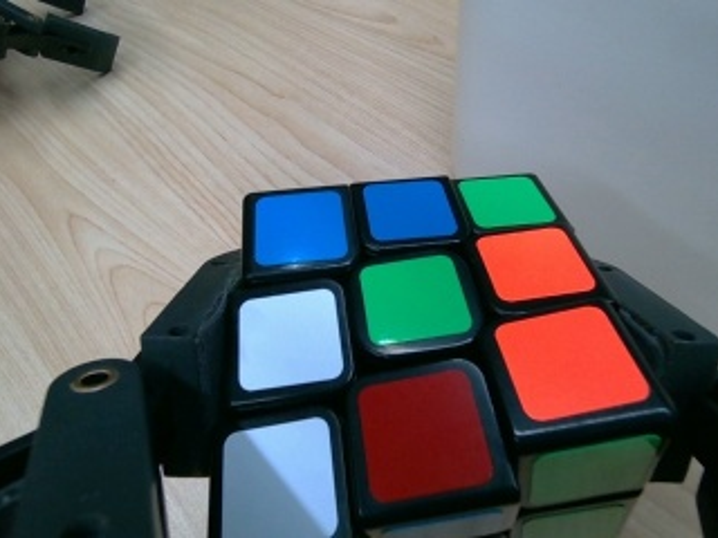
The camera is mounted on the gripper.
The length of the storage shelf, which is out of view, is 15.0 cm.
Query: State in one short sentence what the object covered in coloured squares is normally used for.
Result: It is turned and twisted as a game to make each side a single colour.
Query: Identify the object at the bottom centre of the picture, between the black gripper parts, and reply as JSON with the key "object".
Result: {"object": "puzzle cube"}
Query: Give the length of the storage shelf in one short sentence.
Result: The storage shelf is 15.0 cm long.
Query: Can you tell me which is farther away, pixel <234, 330> or pixel <660, 146>?
Result: Pixel <660, 146>
Query: Work out how far the cube located at <418, 337> is from the camera's viewpoint.
Result: 7.5 centimetres
Query: How far would I have to move to get from pixel <234, 330> to the cube located at <418, 337> in a straight line?
Result: 2.9 centimetres
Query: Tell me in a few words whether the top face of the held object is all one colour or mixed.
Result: Mixed colours
Query: Need depth of pixel <611, 36> from the camera.
Result: 11.1 centimetres
